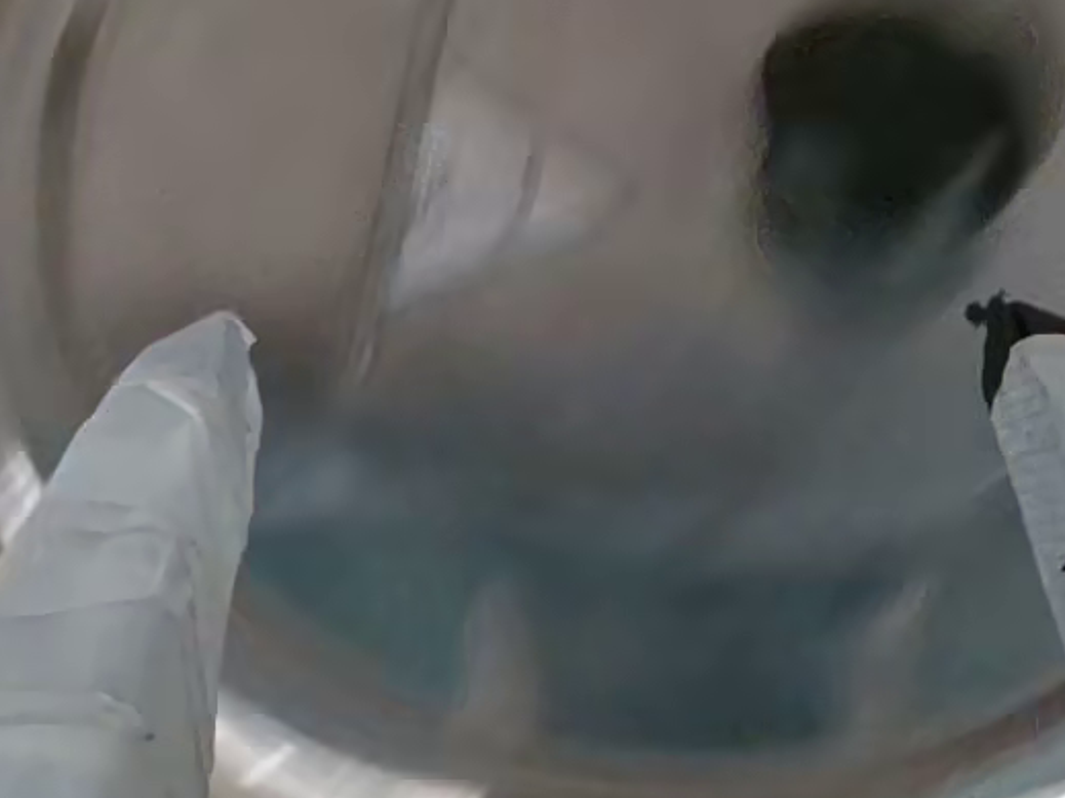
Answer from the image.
If a person has spotted the lid, is looking rightward in the picture the right advice for finding the knob?
=> yes
Sweeping your eyes right to left across the picture, which one do you see second, the lid or the knob?
=> the lid
